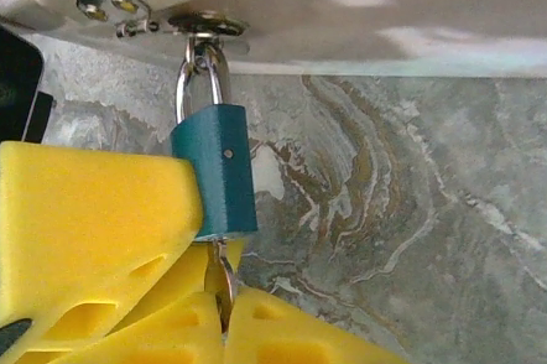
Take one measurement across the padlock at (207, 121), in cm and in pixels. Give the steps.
Actual size: about 3.8 cm
Endpoints: (199, 45), (220, 238)
Apparent size = sqrt((220 - 199)^2 + (238 - 45)^2) = 194 px
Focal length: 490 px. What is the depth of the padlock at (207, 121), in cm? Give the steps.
Depth = focal length * actual size / apparent size = 490 * 3.8 / 194 = 9.6 cm
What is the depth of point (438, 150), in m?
0.114
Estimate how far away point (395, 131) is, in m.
0.125
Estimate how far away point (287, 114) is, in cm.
16.0
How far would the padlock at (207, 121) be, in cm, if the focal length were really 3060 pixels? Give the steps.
Depth = focal length * actual size / apparent size = 3060 * 3.8 / 194 = 59.9 cm
